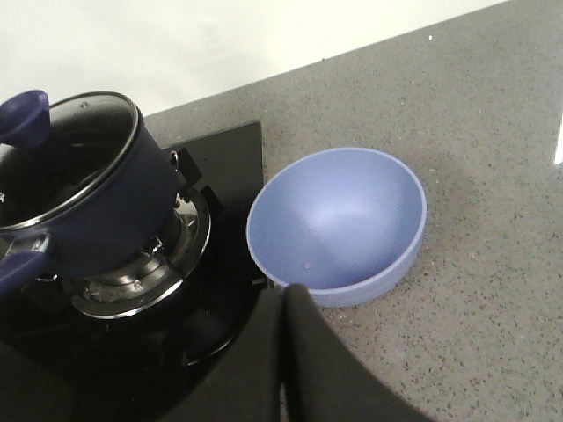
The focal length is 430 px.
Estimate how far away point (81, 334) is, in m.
0.436
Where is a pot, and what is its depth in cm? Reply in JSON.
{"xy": [97, 219], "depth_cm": 35.5}
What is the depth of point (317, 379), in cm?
7.1
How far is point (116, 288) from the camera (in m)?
0.449
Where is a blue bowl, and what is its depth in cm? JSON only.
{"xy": [339, 224], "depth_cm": 41.9}
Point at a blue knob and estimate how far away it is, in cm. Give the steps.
Position in the image: (25, 113)
Opposite edges: (25, 91), (25, 149)
Apparent span = 149 - 91 = 58 px
True span ≈ 5.3 cm
Distance = focal length × true span / apparent span = 430 × 5.3 / 58 = 39.3 cm
